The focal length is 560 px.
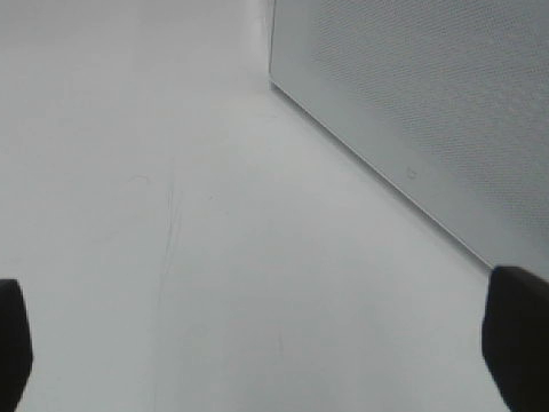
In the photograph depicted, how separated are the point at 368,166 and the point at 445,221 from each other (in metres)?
0.083

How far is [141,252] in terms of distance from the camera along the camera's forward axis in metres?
0.424

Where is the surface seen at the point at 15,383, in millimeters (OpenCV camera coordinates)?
(-52, 36, 115)

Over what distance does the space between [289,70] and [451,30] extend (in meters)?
0.186

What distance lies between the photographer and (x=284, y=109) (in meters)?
0.526

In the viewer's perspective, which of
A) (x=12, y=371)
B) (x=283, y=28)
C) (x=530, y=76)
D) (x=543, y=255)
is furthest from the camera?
(x=283, y=28)

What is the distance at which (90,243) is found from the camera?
42.7cm

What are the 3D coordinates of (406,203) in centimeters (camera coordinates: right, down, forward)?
(10.8, -0.3, 46.4)

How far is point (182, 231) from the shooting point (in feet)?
1.435

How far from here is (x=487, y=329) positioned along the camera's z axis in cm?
12.4

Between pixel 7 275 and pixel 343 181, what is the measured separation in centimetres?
26.8

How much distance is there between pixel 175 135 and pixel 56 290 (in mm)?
170

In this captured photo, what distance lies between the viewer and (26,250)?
16.59 inches

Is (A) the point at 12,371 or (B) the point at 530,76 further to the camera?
(B) the point at 530,76

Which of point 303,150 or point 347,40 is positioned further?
point 303,150

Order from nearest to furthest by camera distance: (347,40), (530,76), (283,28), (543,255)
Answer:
(530,76)
(543,255)
(347,40)
(283,28)

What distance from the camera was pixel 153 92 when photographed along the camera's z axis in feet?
1.752

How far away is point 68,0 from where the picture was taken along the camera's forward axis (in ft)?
2.041

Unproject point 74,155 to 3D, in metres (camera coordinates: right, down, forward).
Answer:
(-0.172, -0.044, 0.482)

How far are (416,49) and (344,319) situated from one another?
19.0 cm

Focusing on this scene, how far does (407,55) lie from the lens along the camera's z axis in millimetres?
383

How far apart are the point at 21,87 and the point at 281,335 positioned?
349 millimetres

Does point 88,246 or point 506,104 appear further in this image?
point 88,246
